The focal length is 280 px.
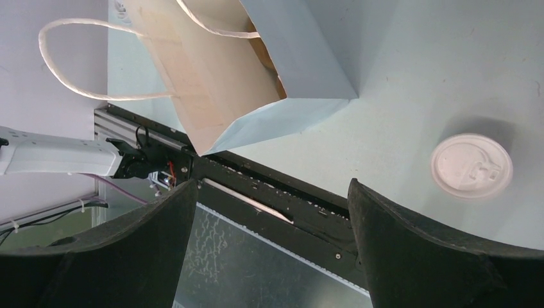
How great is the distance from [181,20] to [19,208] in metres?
0.766

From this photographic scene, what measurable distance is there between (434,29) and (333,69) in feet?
0.480

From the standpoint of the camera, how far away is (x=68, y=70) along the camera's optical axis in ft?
2.400

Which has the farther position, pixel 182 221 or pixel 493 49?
pixel 493 49

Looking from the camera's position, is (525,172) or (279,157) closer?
(525,172)

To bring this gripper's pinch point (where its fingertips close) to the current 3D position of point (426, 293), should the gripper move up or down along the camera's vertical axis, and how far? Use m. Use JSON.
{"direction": "down", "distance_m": 0.020}

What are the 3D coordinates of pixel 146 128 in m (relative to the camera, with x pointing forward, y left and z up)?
(0.723, 0.335, 0.069)

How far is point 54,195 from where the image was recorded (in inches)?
31.62

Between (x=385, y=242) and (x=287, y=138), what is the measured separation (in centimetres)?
43.2

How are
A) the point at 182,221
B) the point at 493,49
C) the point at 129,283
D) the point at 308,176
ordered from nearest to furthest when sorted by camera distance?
the point at 129,283, the point at 182,221, the point at 493,49, the point at 308,176

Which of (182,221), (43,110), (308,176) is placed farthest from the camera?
(43,110)

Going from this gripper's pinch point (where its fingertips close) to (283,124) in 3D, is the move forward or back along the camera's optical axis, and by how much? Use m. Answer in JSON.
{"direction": "forward", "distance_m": 0.180}

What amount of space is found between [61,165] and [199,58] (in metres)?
0.328

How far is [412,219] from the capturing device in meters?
0.092

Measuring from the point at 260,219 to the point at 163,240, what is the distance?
496mm

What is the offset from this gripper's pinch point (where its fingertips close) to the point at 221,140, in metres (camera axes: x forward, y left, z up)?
(0.111, 0.049, 0.030)

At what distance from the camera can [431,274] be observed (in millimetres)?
70

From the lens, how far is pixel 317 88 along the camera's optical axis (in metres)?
0.293

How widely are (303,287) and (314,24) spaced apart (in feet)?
1.634

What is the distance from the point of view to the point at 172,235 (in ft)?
0.364

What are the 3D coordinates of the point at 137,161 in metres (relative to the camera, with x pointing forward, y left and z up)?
(0.601, 0.299, -0.016)

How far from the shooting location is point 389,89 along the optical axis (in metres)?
0.424

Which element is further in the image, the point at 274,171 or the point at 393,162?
the point at 274,171

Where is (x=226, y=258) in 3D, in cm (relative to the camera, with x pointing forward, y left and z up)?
(65.9, 11.5, -24.9)

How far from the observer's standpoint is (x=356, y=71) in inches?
17.41

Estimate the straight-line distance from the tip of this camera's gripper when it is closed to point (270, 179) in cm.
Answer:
41.7

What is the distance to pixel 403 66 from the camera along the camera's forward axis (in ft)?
1.340
